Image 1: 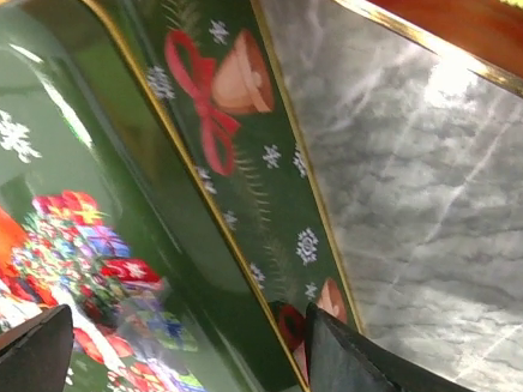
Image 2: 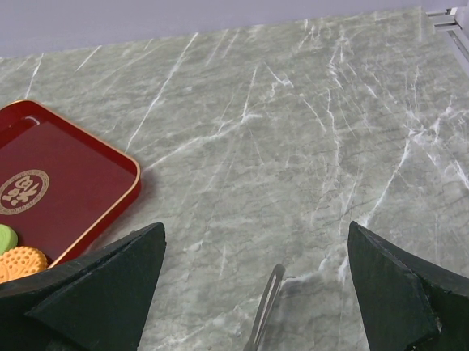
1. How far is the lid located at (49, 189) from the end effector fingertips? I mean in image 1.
approx. 5.7 cm
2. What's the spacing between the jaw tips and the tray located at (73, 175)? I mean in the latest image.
approx. 26.8 cm
